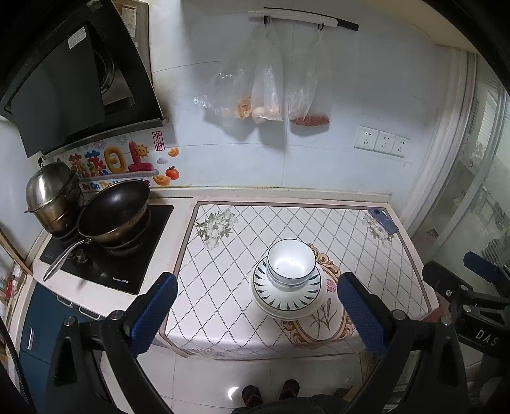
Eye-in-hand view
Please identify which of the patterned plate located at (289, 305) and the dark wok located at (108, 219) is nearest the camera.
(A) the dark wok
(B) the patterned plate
(B)
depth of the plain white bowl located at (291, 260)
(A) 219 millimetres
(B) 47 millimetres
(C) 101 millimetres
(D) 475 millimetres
(D)
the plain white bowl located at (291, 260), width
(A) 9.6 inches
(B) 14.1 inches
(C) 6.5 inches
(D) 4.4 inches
(D)
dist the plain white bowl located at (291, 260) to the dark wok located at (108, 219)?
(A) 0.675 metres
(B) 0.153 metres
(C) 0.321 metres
(A)
